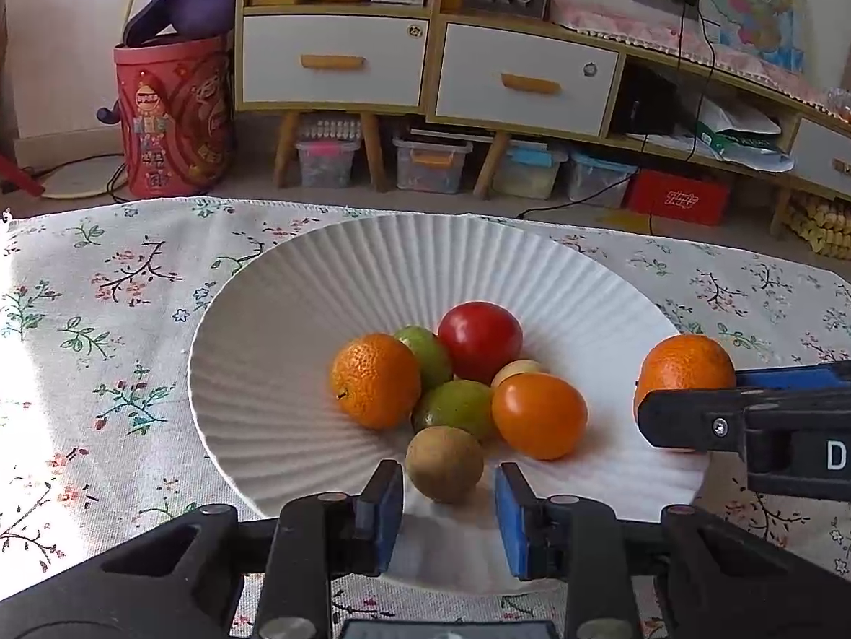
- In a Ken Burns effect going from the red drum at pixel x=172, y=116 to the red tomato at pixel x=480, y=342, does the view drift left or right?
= right
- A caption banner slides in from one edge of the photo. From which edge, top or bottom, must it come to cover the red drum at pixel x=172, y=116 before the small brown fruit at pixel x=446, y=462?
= top
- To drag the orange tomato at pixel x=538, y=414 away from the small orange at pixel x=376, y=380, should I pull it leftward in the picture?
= no
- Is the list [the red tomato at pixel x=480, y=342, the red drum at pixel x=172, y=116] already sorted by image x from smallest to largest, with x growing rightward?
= no
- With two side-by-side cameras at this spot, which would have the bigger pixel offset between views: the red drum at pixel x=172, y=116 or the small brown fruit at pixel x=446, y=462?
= the small brown fruit
